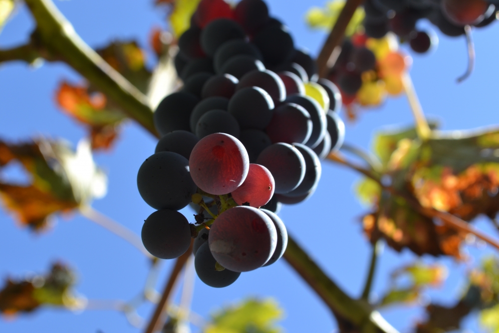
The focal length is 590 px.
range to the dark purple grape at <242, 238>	0.126 m
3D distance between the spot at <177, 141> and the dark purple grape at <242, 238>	0.033 m
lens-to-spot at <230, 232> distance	0.126 m
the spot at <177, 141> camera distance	0.145 m
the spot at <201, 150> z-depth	0.130 m
